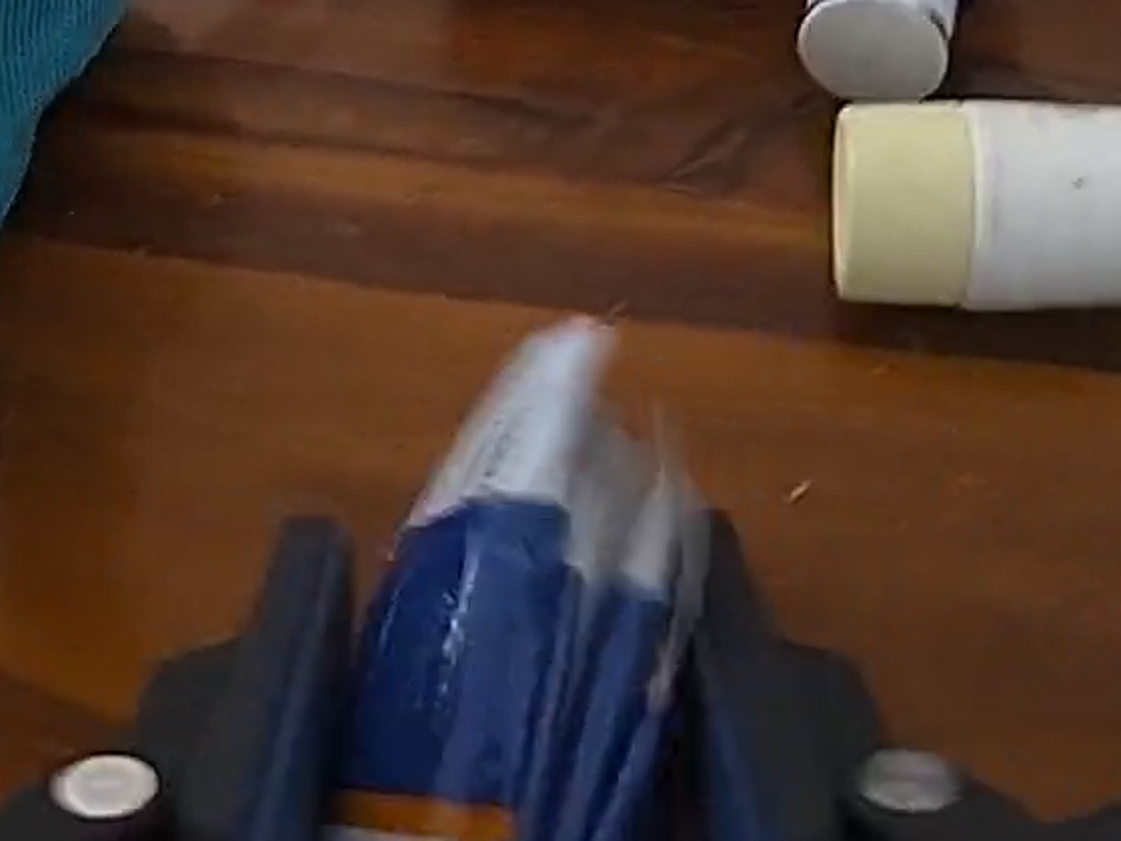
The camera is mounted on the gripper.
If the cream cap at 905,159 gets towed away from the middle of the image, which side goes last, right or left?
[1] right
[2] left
[2] left

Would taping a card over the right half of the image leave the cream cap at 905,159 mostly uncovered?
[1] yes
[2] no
[2] no

